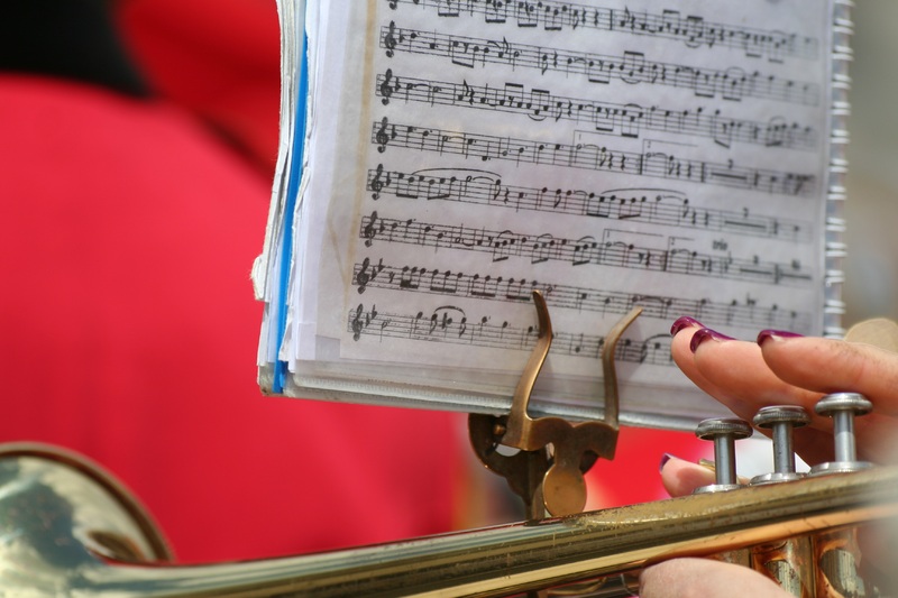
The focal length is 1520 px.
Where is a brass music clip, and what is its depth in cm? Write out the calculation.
Position in the image: (551, 432)
Edge pixels: (529, 513), (634, 309)
Apparent size = sqrt((634 - 529)^2 + (513 - 309)^2) = 229 px
Physical size: about 7.0 cm
Distance = focal length * physical size / apparent size = 1520 * 7.0 / 229 = 46.5 cm
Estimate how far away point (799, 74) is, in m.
0.504
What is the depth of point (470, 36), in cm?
45.0
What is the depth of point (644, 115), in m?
0.474
